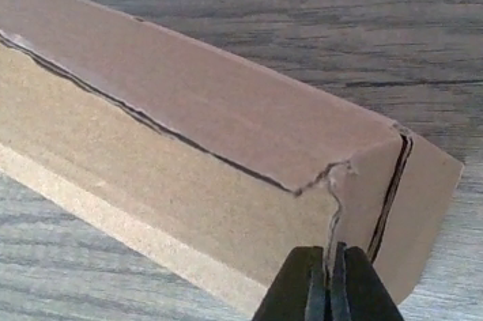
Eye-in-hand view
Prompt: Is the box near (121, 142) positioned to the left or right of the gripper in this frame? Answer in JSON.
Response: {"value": "left"}

